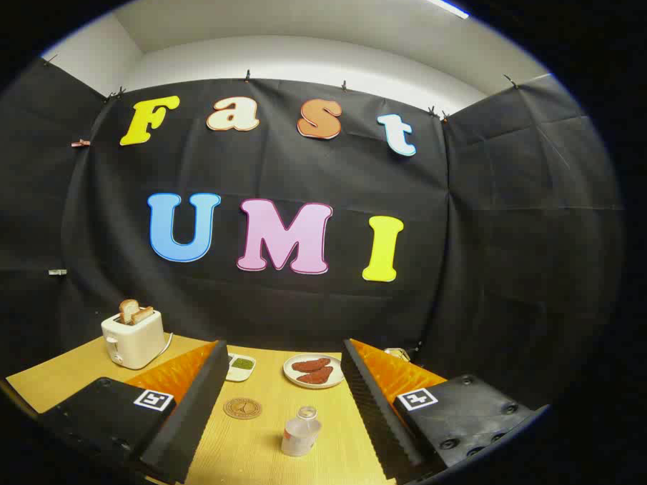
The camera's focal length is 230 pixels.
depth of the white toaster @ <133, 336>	424 mm
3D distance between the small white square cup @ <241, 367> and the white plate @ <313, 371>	217 mm
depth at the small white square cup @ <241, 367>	571 mm
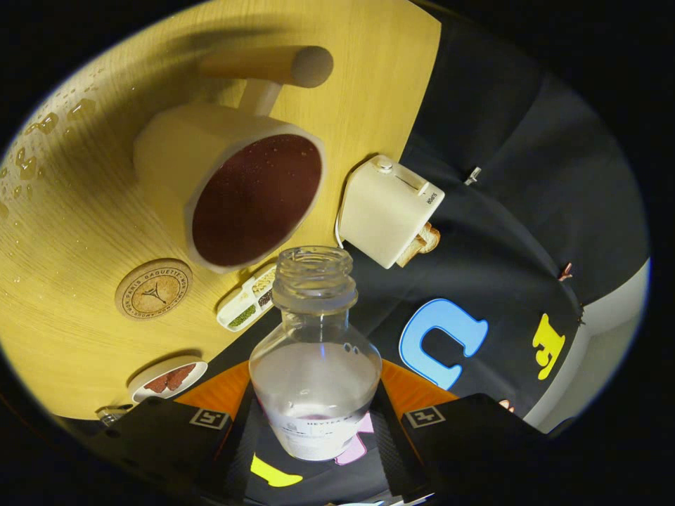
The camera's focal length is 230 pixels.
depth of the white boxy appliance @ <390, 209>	379 mm
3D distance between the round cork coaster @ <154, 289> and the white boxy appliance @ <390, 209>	364 mm
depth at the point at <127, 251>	129 mm
